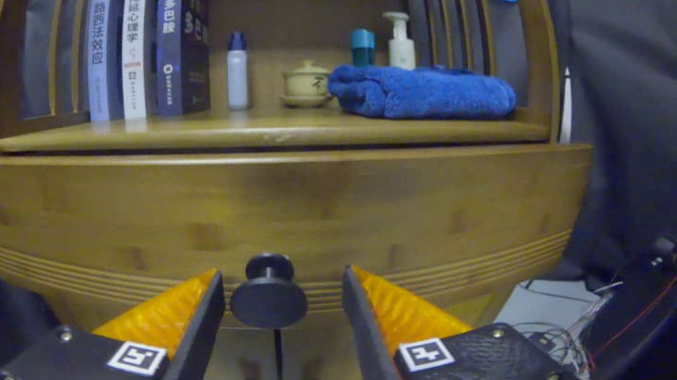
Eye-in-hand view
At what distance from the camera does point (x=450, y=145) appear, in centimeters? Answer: 22.6
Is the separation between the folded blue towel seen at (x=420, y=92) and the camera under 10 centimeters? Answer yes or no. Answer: no
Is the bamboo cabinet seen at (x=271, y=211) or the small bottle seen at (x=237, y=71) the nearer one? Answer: bamboo cabinet
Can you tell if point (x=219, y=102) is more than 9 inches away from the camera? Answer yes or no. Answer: yes
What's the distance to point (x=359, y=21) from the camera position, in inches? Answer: 19.3
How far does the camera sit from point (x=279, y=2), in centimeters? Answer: 45.1
